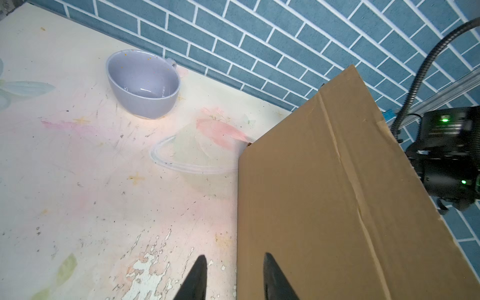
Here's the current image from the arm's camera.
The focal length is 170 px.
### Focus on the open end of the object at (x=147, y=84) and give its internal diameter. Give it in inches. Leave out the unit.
5

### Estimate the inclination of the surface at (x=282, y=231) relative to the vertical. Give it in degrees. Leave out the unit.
1

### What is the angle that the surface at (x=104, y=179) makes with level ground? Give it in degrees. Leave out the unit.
0

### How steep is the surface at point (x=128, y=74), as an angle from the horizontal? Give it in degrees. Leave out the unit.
74

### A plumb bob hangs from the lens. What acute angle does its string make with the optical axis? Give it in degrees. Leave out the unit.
44

